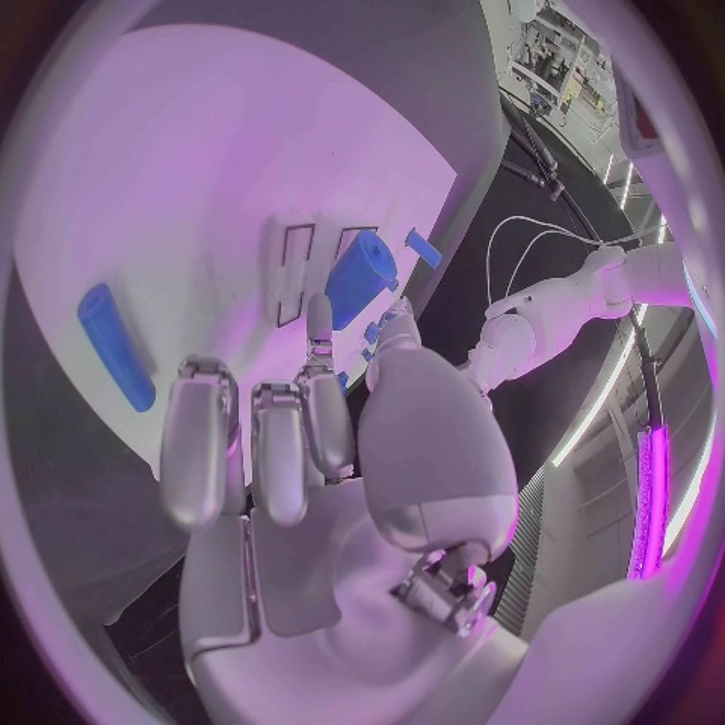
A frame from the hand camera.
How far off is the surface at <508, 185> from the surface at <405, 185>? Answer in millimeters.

612 millimeters

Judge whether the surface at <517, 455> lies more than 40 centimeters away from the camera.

Yes

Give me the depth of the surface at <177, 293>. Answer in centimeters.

6.8 centimeters

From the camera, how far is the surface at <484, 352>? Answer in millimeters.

286 millimeters

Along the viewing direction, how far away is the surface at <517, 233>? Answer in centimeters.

49.3 centimeters

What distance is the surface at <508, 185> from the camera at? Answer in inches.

17.4 inches

